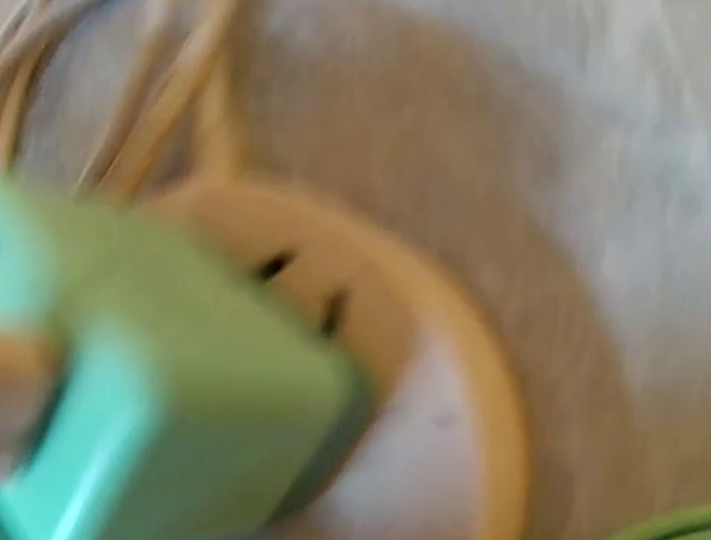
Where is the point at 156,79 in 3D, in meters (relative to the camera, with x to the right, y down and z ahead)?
(-0.052, -0.051, 0.157)

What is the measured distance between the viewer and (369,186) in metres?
0.124

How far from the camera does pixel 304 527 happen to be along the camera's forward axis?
87mm

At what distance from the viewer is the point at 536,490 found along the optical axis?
101mm

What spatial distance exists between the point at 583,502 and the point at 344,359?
0.049 metres

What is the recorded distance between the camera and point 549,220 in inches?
4.24

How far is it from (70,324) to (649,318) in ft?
0.283

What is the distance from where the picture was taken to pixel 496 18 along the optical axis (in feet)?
0.386

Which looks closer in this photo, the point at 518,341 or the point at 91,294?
the point at 91,294

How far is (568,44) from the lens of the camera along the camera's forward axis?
0.111 metres

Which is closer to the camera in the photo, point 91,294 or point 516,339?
point 91,294

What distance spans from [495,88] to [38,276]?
0.087 meters

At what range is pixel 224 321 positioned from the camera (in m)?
0.075

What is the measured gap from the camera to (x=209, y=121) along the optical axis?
0.473 ft

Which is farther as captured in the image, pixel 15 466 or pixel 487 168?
pixel 487 168

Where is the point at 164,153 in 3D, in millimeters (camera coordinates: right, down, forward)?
(-47, -29, 150)

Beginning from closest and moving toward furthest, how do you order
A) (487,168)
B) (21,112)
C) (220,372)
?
(220,372) < (487,168) < (21,112)

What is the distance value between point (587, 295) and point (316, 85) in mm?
71

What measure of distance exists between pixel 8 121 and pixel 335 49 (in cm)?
12.4

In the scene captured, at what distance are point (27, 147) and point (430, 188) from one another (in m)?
0.135

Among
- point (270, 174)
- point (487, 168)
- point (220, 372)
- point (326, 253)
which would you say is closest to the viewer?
point (220, 372)

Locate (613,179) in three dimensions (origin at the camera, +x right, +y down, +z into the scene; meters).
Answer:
(0.045, -0.017, 0.104)

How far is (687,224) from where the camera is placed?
0.097 meters
